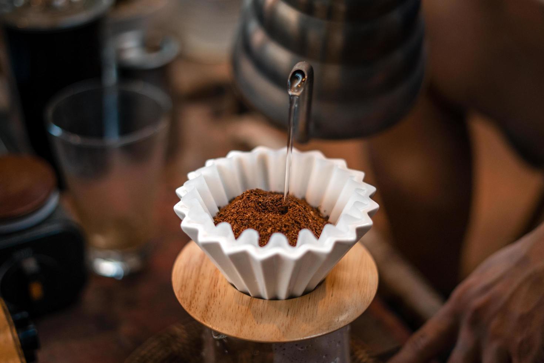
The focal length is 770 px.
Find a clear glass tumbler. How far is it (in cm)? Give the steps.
Location: (111, 166)
Opposite edges: (106, 87), (121, 277)
Size in pixels = √((121 − 106)² + (277 − 87)²) = 191 px
Physical size ≈ 13.5 cm
Distance = focal length × physical size ÷ size in pixels = 770 × 13.5 ÷ 191 = 54.4 cm
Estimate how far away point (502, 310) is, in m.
0.385
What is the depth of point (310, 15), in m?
0.382
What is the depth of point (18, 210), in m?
0.462
